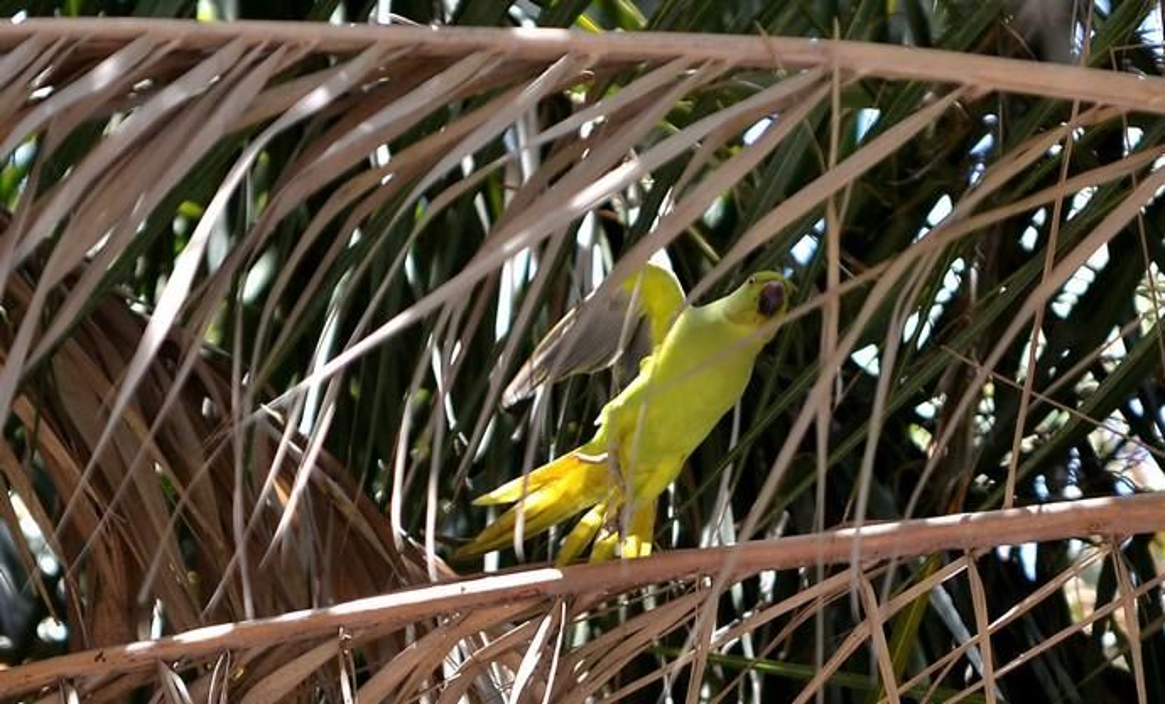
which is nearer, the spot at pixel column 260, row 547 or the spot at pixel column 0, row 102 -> the spot at pixel column 0, row 102
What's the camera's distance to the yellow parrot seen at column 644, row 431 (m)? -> 1.88 m
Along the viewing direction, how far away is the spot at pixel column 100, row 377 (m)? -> 1.81 m
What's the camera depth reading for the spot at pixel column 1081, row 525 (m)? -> 1.64 m
